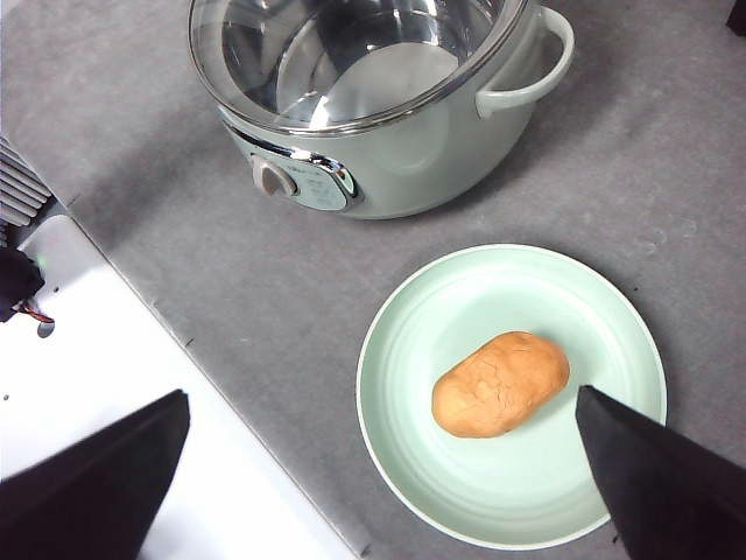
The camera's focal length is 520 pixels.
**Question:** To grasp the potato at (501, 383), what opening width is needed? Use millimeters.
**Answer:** It's about 50 millimeters across.

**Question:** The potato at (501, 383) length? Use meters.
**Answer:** Roughly 0.091 meters.

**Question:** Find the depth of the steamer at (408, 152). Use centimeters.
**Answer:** It's roughly 34.2 centimeters from the lens.

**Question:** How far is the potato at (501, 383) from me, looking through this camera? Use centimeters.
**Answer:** The potato at (501, 383) sits about 32.5 centimeters away.

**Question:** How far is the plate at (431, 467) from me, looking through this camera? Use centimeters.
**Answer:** Close to 36.5 centimeters.

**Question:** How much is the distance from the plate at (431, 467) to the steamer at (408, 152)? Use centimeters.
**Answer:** 21.5 centimeters

